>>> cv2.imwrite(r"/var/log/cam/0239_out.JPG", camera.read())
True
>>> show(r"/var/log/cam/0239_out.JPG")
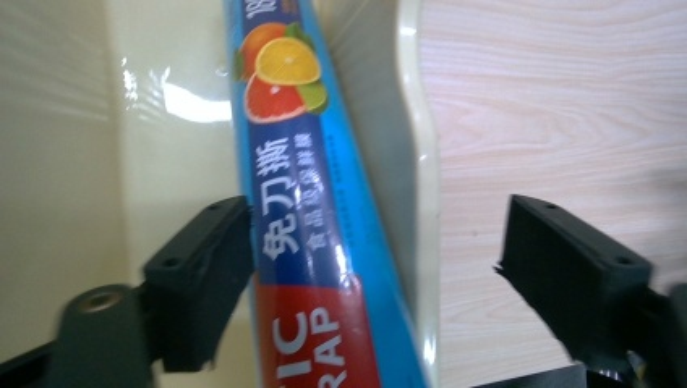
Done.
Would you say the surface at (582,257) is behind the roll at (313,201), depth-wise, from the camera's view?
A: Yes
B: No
B
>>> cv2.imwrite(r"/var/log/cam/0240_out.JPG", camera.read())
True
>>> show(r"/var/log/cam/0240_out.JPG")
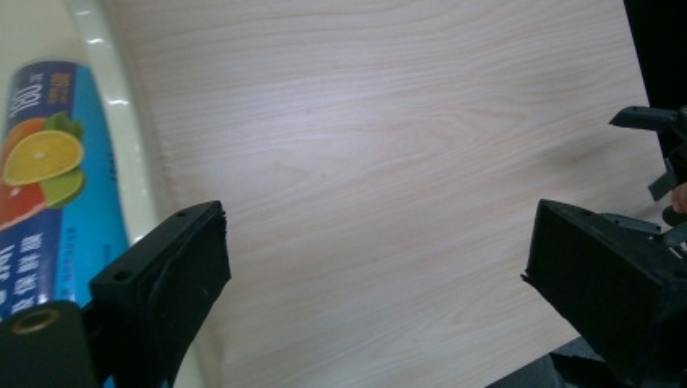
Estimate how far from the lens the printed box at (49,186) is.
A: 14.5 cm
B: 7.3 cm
A
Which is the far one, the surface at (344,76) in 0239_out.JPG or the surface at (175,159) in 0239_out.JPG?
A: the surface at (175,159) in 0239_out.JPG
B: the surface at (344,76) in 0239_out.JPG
A
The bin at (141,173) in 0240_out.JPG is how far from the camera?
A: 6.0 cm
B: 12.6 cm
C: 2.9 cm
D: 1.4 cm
B
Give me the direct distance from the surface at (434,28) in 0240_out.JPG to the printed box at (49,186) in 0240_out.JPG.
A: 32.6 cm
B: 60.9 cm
A
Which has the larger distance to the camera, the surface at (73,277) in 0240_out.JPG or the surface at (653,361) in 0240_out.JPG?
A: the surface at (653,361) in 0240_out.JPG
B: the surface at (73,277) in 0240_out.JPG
B
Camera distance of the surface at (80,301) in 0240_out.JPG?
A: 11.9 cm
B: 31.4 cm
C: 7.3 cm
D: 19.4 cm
A
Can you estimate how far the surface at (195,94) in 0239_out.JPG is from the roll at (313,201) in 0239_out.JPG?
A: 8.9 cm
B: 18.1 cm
B
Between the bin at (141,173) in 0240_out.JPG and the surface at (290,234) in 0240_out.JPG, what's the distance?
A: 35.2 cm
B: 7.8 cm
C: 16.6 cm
C
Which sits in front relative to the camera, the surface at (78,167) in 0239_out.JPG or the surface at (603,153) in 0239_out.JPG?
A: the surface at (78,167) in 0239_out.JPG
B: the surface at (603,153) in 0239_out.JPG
A
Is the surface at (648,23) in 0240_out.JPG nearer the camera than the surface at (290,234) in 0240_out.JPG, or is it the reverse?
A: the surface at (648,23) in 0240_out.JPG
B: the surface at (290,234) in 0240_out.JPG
B
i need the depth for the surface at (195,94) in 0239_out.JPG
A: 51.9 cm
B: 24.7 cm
B
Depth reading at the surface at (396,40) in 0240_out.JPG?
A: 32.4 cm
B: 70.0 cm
A
